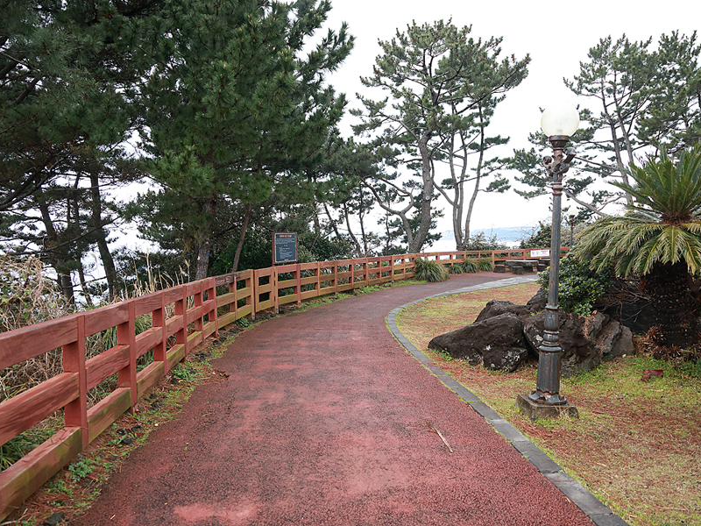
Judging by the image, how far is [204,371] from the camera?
5489mm

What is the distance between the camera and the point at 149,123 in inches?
376

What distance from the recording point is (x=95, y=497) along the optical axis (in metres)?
2.74

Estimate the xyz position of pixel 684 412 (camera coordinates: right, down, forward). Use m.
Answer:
(3.28, 1.47, 4.49)

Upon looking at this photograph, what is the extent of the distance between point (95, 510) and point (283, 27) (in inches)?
346

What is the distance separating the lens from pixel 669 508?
2774mm

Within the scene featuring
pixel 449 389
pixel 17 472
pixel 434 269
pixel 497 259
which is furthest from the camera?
pixel 497 259

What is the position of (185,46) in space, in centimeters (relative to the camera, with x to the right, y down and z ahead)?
(-321, -421, 885)

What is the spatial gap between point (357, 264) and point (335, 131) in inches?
159

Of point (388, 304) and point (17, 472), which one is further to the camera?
point (388, 304)

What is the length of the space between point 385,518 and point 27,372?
3.20 metres

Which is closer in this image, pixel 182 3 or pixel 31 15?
pixel 31 15

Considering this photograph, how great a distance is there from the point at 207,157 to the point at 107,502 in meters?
8.09

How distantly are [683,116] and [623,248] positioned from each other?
22015mm

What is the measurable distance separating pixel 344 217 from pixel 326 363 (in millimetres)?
19150

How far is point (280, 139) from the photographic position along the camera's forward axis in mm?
9728

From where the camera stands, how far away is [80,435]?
10.1 ft

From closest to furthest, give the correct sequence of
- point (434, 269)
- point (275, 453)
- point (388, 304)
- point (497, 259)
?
point (275, 453), point (388, 304), point (434, 269), point (497, 259)

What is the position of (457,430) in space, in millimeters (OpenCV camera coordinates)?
(905, 1416, 3859)

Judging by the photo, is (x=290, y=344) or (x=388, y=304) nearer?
(x=290, y=344)

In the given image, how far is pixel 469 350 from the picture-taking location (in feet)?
20.2

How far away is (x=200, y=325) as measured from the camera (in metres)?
6.40

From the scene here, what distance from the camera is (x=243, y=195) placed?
878 centimetres
